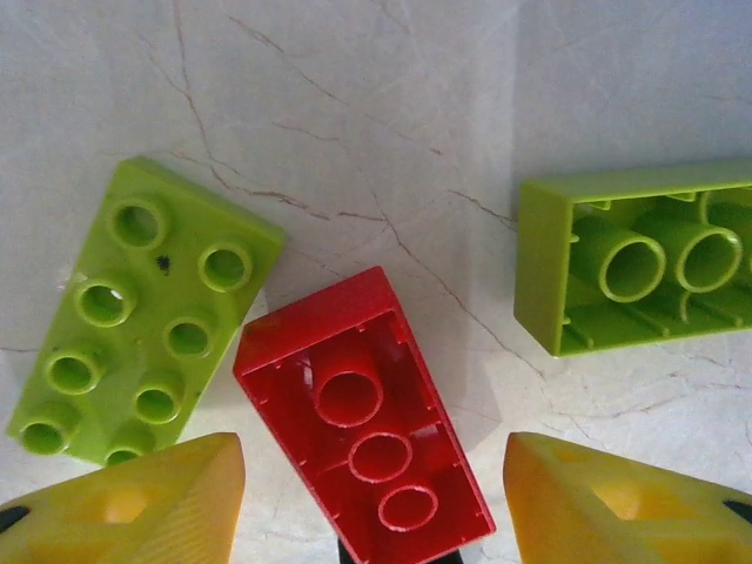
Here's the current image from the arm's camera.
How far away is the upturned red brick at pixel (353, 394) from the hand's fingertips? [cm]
1.5 cm
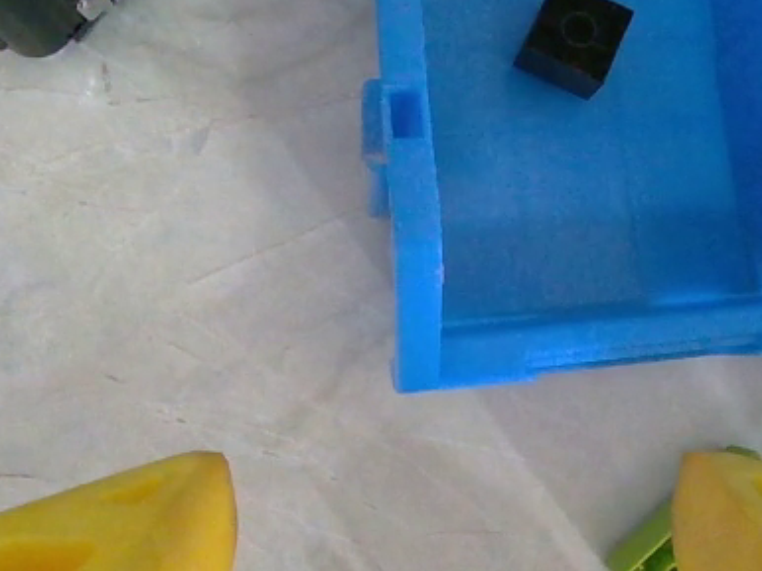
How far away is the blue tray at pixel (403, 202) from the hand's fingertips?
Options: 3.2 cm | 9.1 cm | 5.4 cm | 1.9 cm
9.1 cm
